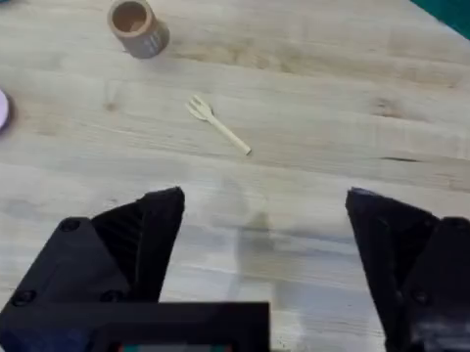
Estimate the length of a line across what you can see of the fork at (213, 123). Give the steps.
Actual size ≈ 11.1 cm
Edge pixels: (189, 99), (245, 155)
Size in the image = √((245 - 189)² + (155 - 99)²) = 79 px
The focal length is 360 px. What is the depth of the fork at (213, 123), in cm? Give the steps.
Distance from the camera = focal length × actual size / size in the image = 360 × 11.1 / 79 = 50.6 cm
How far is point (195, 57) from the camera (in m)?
0.511
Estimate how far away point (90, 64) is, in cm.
50.8
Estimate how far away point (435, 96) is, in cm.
50.5
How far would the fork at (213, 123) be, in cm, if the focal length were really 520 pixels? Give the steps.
Distance from the camera = focal length × actual size / size in the image = 520 × 11.1 / 79 = 73.1 cm
